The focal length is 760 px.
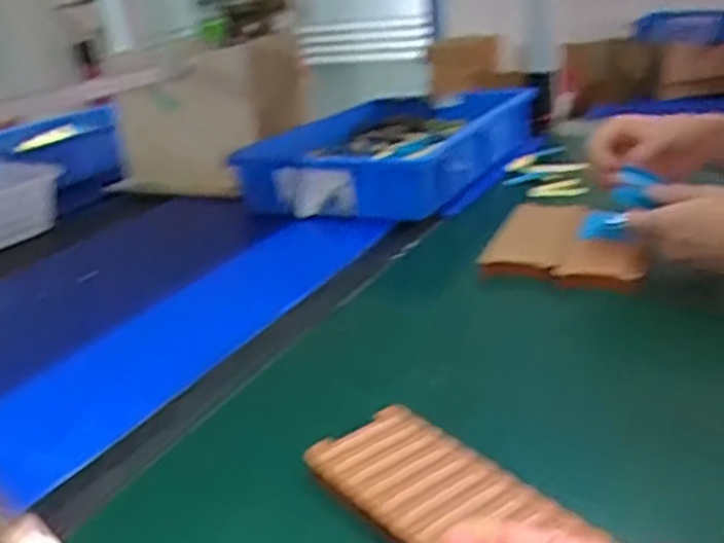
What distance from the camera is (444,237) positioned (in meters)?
0.845

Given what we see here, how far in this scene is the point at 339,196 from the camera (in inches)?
34.91

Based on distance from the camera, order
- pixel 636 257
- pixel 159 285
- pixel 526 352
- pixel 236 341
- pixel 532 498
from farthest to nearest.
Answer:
pixel 159 285
pixel 236 341
pixel 526 352
pixel 636 257
pixel 532 498

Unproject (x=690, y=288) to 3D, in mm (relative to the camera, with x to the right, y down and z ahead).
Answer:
(279, 14, 642)

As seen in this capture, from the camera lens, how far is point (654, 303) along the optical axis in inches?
26.31

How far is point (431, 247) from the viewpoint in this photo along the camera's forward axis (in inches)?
32.44

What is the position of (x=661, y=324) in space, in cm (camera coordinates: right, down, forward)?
(26.9, 4.8, 67.8)

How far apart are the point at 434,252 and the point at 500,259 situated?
106 millimetres

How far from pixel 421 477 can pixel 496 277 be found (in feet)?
1.062

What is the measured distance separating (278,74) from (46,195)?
350 mm

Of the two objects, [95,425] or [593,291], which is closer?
[593,291]

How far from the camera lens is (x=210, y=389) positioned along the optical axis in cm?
58.2

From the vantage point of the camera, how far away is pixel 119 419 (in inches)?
36.60

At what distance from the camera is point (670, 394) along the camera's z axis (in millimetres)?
727

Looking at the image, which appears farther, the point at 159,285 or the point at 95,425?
the point at 159,285

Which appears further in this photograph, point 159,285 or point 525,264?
point 159,285

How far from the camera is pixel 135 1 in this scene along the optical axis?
1542 mm

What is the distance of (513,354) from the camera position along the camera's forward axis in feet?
2.479

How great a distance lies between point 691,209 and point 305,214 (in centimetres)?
46.2

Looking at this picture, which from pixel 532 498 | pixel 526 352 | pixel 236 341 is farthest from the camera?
pixel 236 341

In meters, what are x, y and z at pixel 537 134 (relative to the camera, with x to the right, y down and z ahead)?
(0.294, -0.230, 1.264)

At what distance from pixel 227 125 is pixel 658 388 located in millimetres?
623

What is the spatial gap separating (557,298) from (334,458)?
324 millimetres
